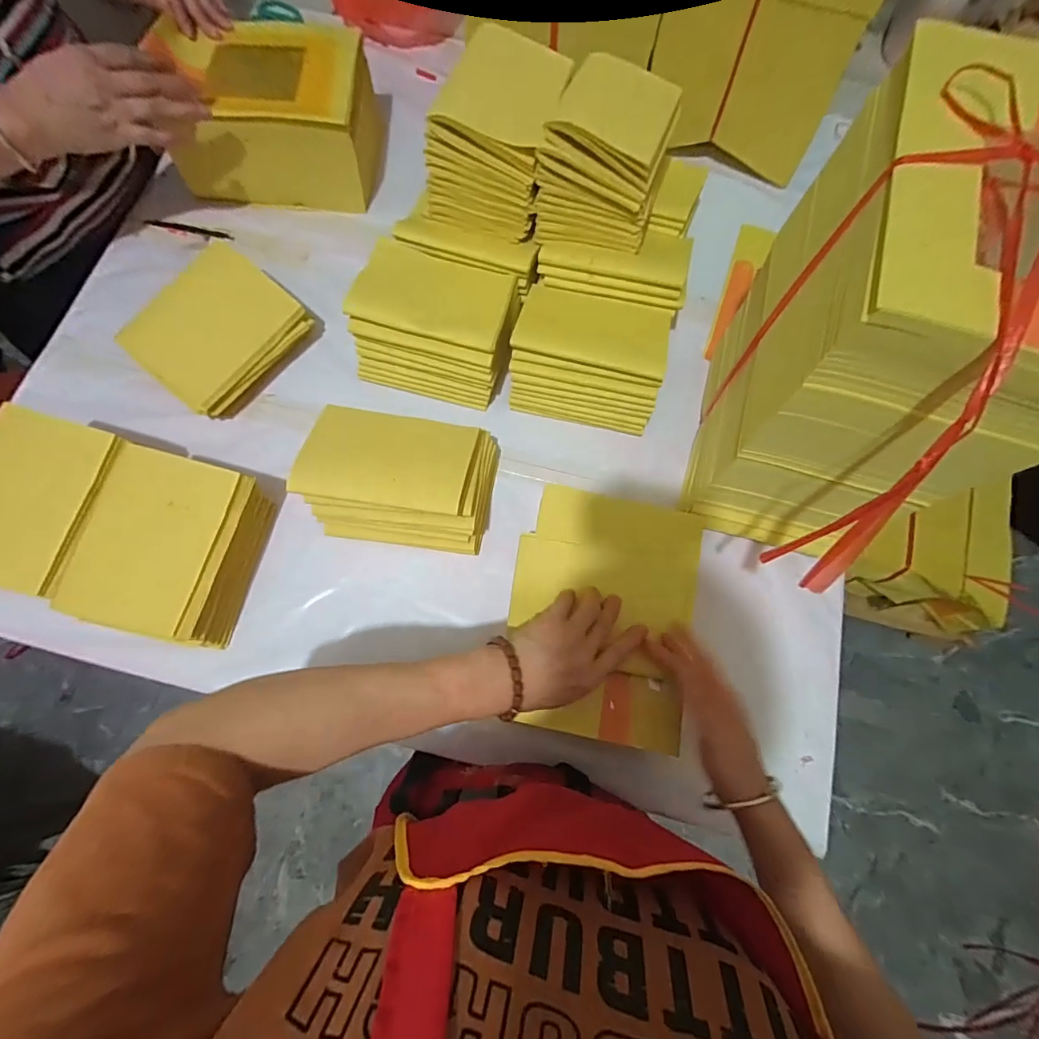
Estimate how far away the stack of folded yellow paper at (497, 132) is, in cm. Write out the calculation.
Endpoints: (515, 33), (464, 230)
Physical size ~ 22.2 cm
Size in the image = sqrt((515 - 464)**2 + (230 - 33)**2) = 203 px
Focal length ~ 480 px
Distance = focal length * physical size / size in the image = 480 * 22.2 / 203 = 52.5 cm
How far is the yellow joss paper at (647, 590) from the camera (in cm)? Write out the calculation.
Endpoints: (613, 496), (587, 739)
Physical size ~ 23.1 cm
Size in the image = sqrt((613 - 587)**2 + (739 - 496)**2) = 244 px
Distance = focal length * physical size / size in the image = 480 * 23.1 / 244 = 45.4 cm
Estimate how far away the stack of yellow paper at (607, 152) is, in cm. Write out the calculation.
Endpoints: (616, 56), (563, 243)
Physical size ~ 20.7 cm
Size in the image = sqrt((616 - 563)**2 + (243 - 56)**2) = 194 px
Distance = focal length * physical size / size in the image = 480 * 20.7 / 194 = 51.2 cm
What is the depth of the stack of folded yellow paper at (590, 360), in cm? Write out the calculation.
Endpoints: (510, 344), (664, 376)
Physical size ~ 17.2 cm
Size in the image = sqrt((664 - 510)**2 + (376 - 344)**2) = 157 px
Distance = focal length * physical size / size in the image = 480 * 17.2 / 157 = 52.6 cm
